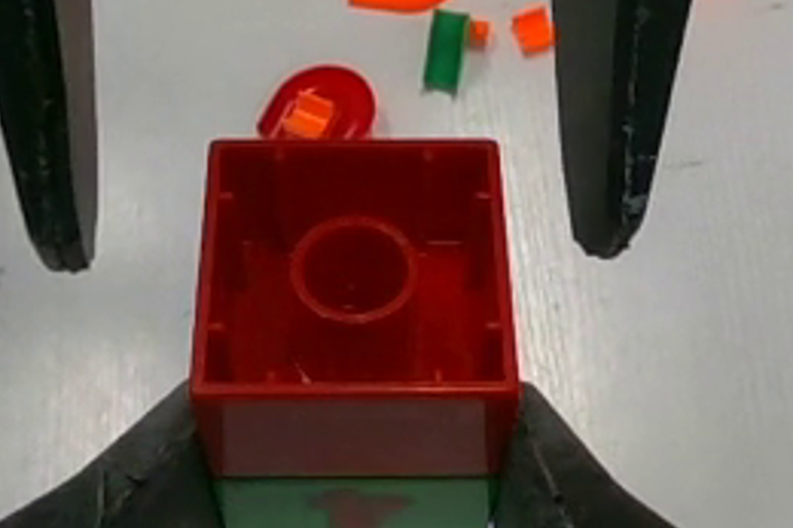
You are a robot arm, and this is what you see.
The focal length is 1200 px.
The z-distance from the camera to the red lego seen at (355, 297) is 12.7 cm.
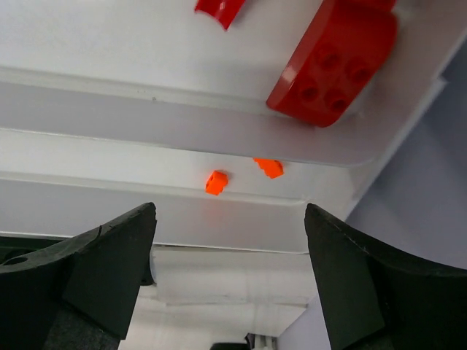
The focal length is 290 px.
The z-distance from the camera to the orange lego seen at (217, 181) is 19.5 cm.
